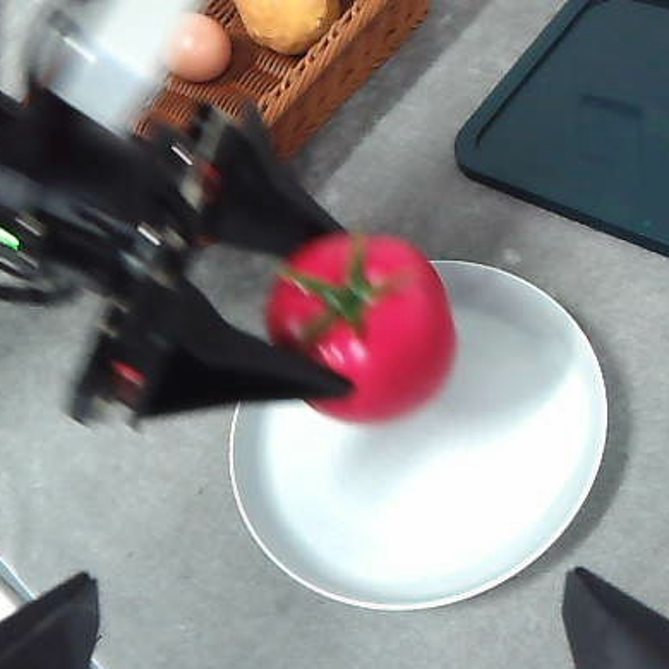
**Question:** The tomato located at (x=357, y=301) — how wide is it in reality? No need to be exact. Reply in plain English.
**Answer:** Something like 6 cm.

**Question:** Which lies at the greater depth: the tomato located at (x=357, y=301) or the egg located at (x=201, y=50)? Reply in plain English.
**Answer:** The egg is further away.

